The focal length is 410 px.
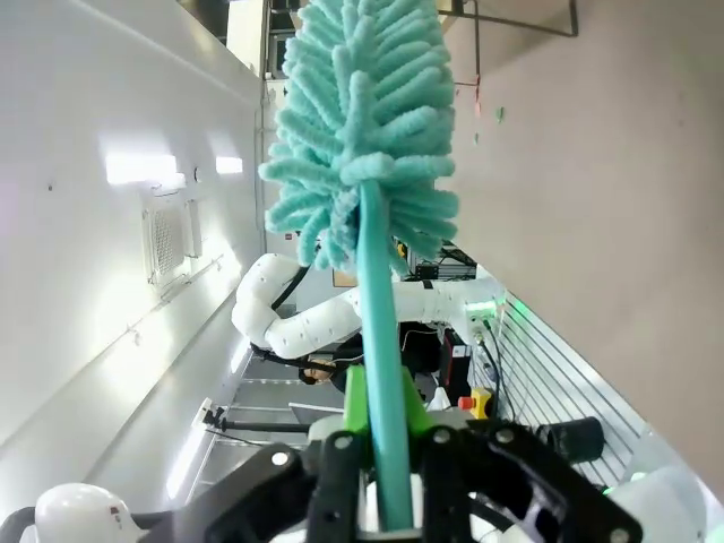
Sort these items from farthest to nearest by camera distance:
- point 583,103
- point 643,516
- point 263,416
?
point 263,416
point 583,103
point 643,516

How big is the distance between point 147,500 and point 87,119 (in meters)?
2.63

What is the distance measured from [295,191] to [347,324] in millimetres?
933

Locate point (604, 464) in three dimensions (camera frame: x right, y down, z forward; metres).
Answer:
(0.393, 0.300, 0.535)

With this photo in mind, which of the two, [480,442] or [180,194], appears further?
[180,194]

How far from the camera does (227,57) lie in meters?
4.41

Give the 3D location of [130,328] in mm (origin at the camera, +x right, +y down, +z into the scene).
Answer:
(-1622, 333, 2492)

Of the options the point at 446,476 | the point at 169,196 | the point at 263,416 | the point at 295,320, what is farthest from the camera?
the point at 263,416

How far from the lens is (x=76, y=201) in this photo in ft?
6.24

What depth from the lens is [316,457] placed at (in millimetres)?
110

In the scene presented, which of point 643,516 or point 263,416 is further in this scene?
point 263,416

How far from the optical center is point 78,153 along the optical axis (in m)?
1.88

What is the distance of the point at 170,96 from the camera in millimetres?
3005

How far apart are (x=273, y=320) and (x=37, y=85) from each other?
6.059 ft

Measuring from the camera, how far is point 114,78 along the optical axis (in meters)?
2.14

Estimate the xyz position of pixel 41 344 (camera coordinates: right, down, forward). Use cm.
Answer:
(-163.3, 32.3, 157.9)

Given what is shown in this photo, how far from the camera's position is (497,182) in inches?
27.83

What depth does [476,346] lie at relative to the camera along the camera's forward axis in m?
1.09

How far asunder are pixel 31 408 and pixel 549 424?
2.15m

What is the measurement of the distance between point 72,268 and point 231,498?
2406mm

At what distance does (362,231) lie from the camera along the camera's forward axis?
138mm

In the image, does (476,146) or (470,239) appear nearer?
(476,146)

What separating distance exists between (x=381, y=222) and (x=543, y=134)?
0.48 meters
